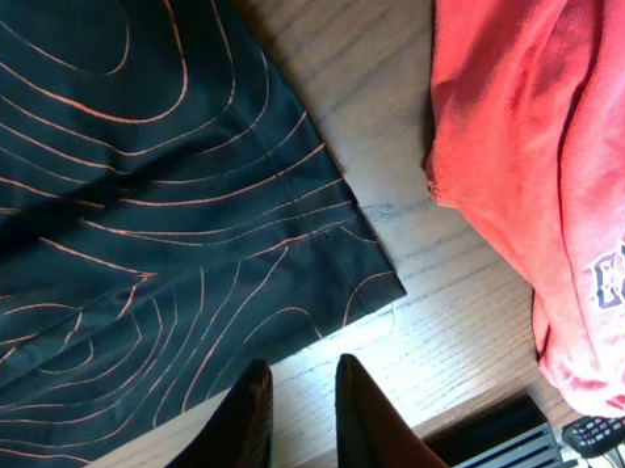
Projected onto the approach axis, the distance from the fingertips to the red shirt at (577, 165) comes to 3 in.
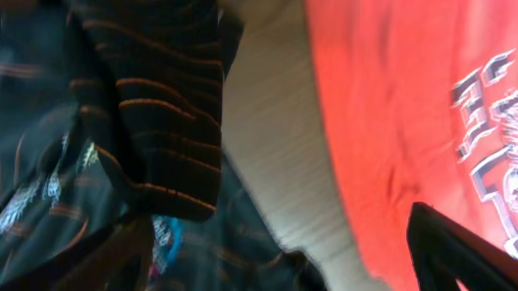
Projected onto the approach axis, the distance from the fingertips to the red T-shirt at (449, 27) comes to 6 in.
